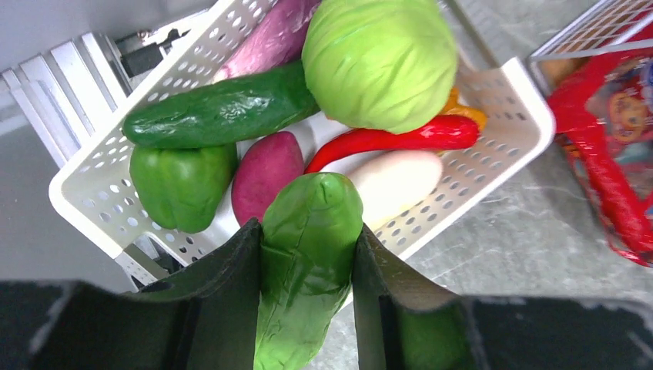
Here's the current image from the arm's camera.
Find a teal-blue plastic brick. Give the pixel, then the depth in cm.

not in this picture

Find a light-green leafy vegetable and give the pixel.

(308, 232)

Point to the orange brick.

not in frame

